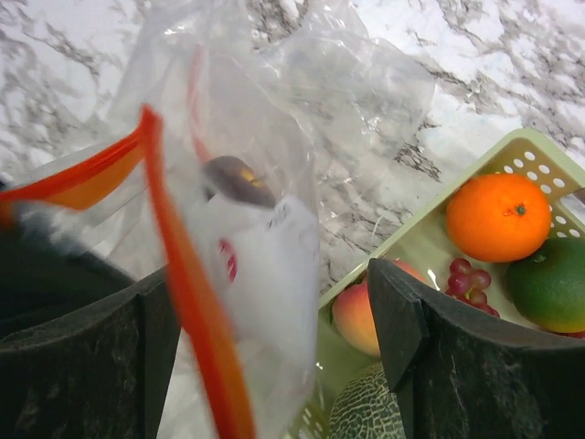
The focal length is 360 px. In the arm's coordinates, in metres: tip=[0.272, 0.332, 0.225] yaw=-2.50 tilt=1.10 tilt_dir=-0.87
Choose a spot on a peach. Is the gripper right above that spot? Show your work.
Peach: pixel (352, 311)
Going straight down, the gripper lands at: (307, 284)
Error right in the image ≈ 0.038 m
Error up in the image ≈ -0.024 m
Image right, in the arm's axes = (cos(yaw), sin(yaw)) = (cos(-2.50), sin(-2.50)) = (-0.801, -0.598)
Image up, in the arm's axes = (-sin(yaw), cos(yaw)) = (0.598, -0.801)
Move = error right * image right + error up * image up = 0.038 * (-0.801, -0.598) + (-0.024) * (0.598, -0.801) = (-0.045, -0.003) m
Goal = tip + move = (0.272, 0.332) + (-0.045, -0.003) = (0.227, 0.329) m
Distance to move = sqrt((-0.045)^2 + (-0.003)^2) = 0.045 m
Lined up (within 0.02 m)? 0.045 >= 0.02, so no
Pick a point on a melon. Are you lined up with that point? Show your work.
Melon: pixel (364, 412)
Going straight down, the gripper lands at: (307, 284)
Error right in the image ≈ 0.041 m
Error up in the image ≈ -0.087 m
Image right, in the arm's axes = (cos(yaw), sin(yaw)) = (cos(-2.50), sin(-2.50)) = (-0.801, -0.598)
Image up, in the arm's axes = (-sin(yaw), cos(yaw)) = (0.598, -0.801)
Move = error right * image right + error up * image up = 0.041 * (-0.801, -0.598) + (-0.087) * (0.598, -0.801) = (-0.085, 0.045) m
Goal = tip + move = (0.272, 0.332) + (-0.085, 0.045) = (0.187, 0.377) m
Distance to move = sqrt((-0.085)^2 + 0.045^2) = 0.096 m
Lined up (within 0.02 m)? 0.096 >= 0.02, so no
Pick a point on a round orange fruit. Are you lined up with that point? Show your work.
Round orange fruit: pixel (498, 214)
Going straight down, the gripper lands at: (307, 284)
Error right in the image ≈ 0.149 m
Error up in the image ≈ 0.046 m
Image right, in the arm's axes = (cos(yaw), sin(yaw)) = (cos(-2.50), sin(-2.50)) = (-0.801, -0.598)
Image up, in the arm's axes = (-sin(yaw), cos(yaw)) = (0.598, -0.801)
Move = error right * image right + error up * image up = 0.149 * (-0.801, -0.598) + 0.046 * (0.598, -0.801) = (-0.092, -0.126) m
Goal = tip + move = (0.272, 0.332) + (-0.092, -0.126) = (0.180, 0.206) m
Distance to move = sqrt((-0.092)^2 + (-0.126)^2) = 0.156 m
Lined up (within 0.02 m)? 0.156 >= 0.02, so no
